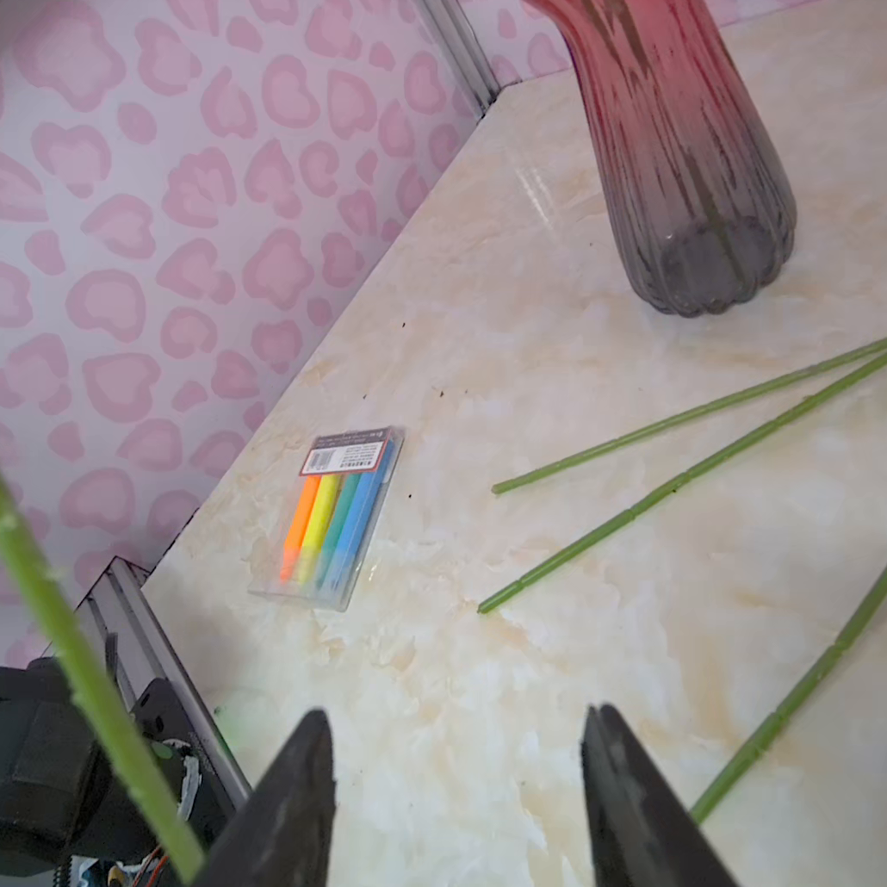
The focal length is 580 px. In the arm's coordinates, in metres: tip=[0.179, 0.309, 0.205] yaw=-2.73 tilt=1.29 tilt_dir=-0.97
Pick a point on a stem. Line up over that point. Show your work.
Stem: at (754, 747)
Going straight down, the gripper lands at: (745, 882)
Offset right in the image ≈ 0.018 m
Offset up in the image ≈ 0.039 m
Image right, in the arm's axes = (cos(yaw), sin(yaw)) = (cos(-2.73), sin(-2.73)) = (-0.916, -0.400)
Image up, in the arm's axes = (-sin(yaw), cos(yaw)) = (0.400, -0.916)
Move = offset right × image right + offset up × image up = 0.018 × (-0.916, -0.400) + 0.039 × (0.400, -0.916) = (-0.001, -0.043) m
Goal = tip + move = (0.179, 0.309) + (-0.001, -0.043) = (0.178, 0.266) m
Length of the move = √((-0.001)² + (-0.043)²) = 0.043 m
Lined up before the move (within 0.02 m)? 0.043 ≥ 0.02, so no
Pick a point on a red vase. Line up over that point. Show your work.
Red vase: at (703, 212)
Going straight down, the gripper lands at: (745, 882)
Offset right in the image ≈ 0.087 m (measured in the arm's xy plane; from this camera angle, the point appears left of the landing spot)
Offset up in the image ≈ 0.263 m
Image right, in the arm's axes = (cos(yaw), sin(yaw)) = (cos(-2.73), sin(-2.73)) = (-0.916, -0.400)
Image up, in the arm's axes = (-sin(yaw), cos(yaw)) = (0.400, -0.916)
Move = offset right × image right + offset up × image up = 0.087 × (-0.916, -0.400) + 0.263 × (0.400, -0.916) = (0.026, -0.276) m
Goal = tip + move = (0.179, 0.309) + (0.026, -0.276) = (0.205, 0.033) m
Length of the move = √(0.026² + (-0.276)²) = 0.277 m
Lined up before the move (within 0.02 m)? 0.277 ≥ 0.02, so no
